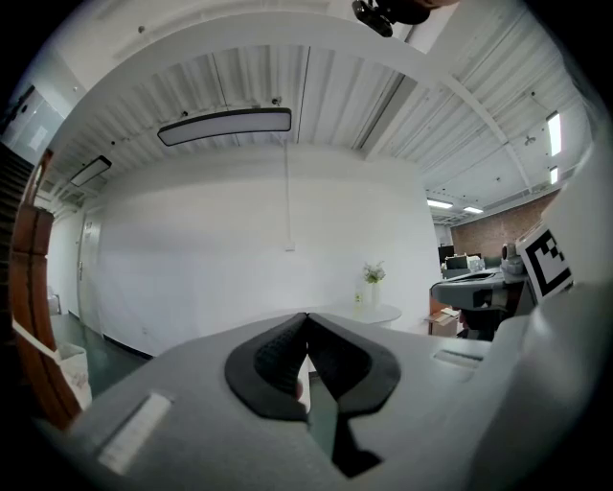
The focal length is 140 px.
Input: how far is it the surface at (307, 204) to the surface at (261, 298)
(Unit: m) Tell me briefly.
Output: Straight line: 1.00 m.
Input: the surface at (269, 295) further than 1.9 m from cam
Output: No.
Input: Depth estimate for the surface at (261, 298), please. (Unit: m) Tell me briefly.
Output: 1.22 m from the camera.
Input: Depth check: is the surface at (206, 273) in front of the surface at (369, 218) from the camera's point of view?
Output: Yes.
